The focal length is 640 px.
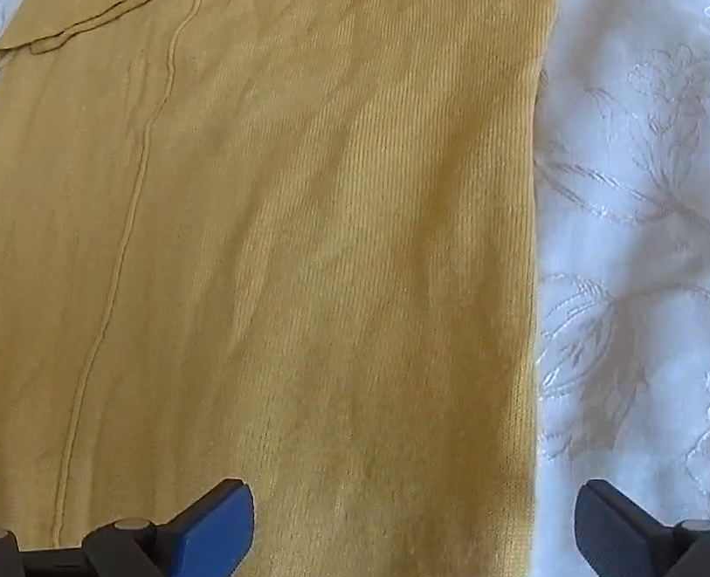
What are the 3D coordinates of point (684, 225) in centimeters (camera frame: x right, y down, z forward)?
(9.6, -2.0, 17.3)

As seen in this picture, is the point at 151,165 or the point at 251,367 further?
the point at 151,165

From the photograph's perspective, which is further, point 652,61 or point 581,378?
point 652,61

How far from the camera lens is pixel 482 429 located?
0.587ft

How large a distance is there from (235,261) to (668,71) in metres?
0.17

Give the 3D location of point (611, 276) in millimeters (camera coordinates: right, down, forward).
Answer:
(74, -4, 179)

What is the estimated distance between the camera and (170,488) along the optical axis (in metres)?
0.22

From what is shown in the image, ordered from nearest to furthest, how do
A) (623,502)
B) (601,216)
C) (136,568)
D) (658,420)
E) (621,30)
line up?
(136,568) < (623,502) < (658,420) < (601,216) < (621,30)

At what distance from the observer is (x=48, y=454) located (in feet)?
0.83

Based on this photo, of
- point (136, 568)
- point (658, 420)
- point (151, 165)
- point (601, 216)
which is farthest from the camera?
point (151, 165)

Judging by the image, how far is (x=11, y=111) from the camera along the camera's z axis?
0.39 meters

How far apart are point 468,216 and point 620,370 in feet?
0.23

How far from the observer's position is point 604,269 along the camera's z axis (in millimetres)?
181

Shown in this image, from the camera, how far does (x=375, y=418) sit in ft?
0.65

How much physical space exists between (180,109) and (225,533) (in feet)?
0.77

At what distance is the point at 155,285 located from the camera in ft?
0.86

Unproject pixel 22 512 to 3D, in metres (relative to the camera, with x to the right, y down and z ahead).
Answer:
(-0.150, 0.095, 0.249)

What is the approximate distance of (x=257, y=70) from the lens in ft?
0.93

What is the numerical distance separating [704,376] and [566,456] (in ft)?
0.14

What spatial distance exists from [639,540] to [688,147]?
0.449ft

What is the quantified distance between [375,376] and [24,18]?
17.15 inches

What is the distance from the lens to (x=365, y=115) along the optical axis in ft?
0.80

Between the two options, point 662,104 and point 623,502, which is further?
point 662,104
